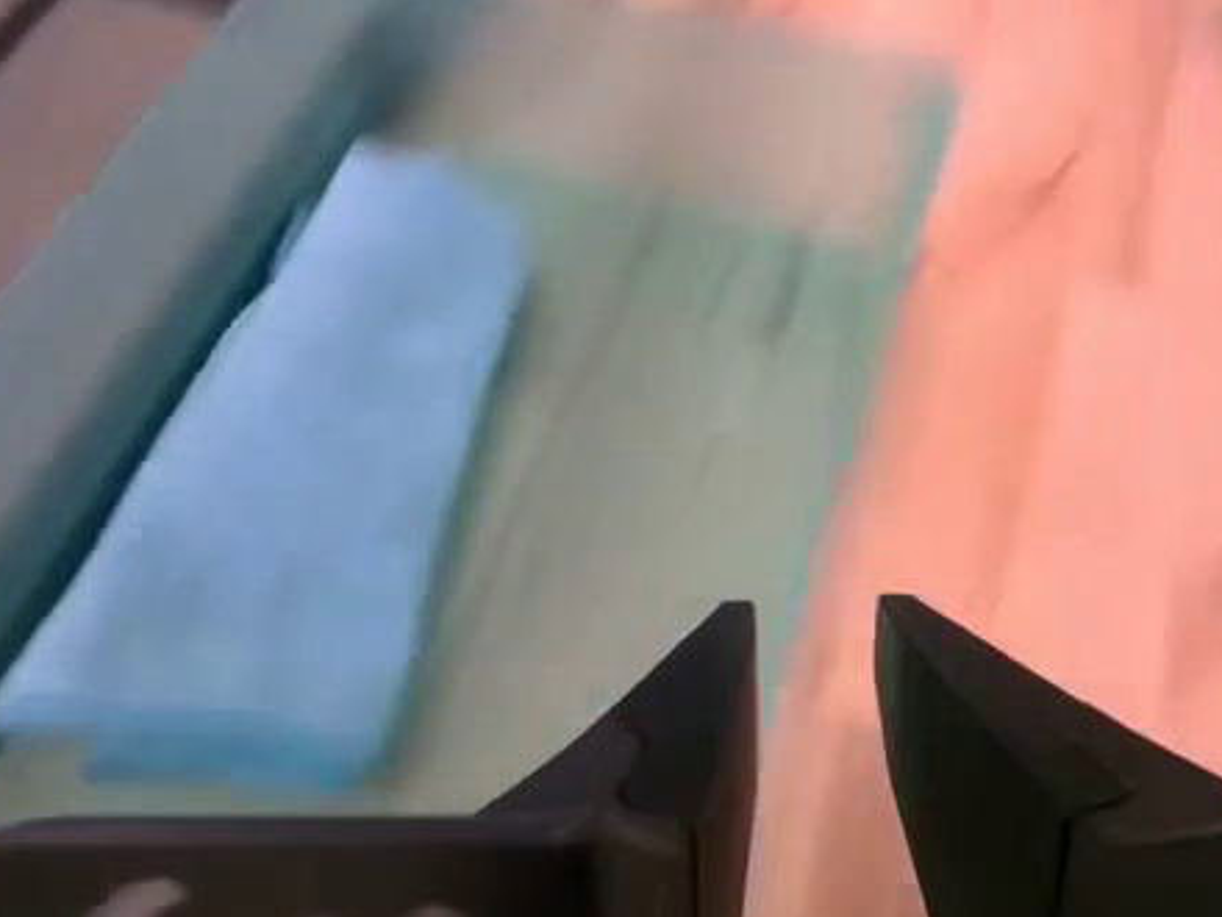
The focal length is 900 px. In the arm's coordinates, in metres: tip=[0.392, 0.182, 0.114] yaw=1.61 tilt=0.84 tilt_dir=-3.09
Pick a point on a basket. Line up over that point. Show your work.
Basket: at (26, 473)
Going straight down, the gripper lands at: (781, 791)
Error right in the picture ≈ -0.173 m
Error up in the picture ≈ 0.064 m
Picture right, in the arm's axes = (cos(yaw), sin(yaw)) = (cos(1.61), sin(1.61)) = (-0.039, 0.999)
Picture up, in the arm's axes = (-sin(yaw), cos(yaw)) = (-0.999, -0.039)
Move = error right * picture right + error up * picture up = -0.173 * (-0.039, 0.999) + 0.064 * (-0.999, -0.039) = (-0.057, -0.175) m
Goal = tip + move = (0.392, 0.182) + (-0.057, -0.175) = (0.335, 0.007) m
Distance to move = sqrt((-0.057)^2 + (-0.175)^2) = 0.184 m
Lined up to begin with (within 0.02 m)? 0.184 >= 0.02, so no
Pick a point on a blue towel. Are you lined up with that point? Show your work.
Blue towel: at (290, 487)
Going straight down, the gripper lands at: (781, 791)
Error right in the picture ≈ -0.108 m
Error up in the picture ≈ 0.056 m
Picture right, in the arm's axes = (cos(yaw), sin(yaw)) = (cos(1.61), sin(1.61)) = (-0.039, 0.999)
Picture up, in the arm's axes = (-sin(yaw), cos(yaw)) = (-0.999, -0.039)
Move = error right * picture right + error up * picture up = -0.108 * (-0.039, 0.999) + 0.056 * (-0.999, -0.039) = (-0.052, -0.110) m
Goal = tip + move = (0.392, 0.182) + (-0.052, -0.110) = (0.340, 0.072) m
Distance to move = sqrt((-0.052)^2 + (-0.110)^2) = 0.122 m
Lined up (within 0.02 m)? 0.122 >= 0.02, so no
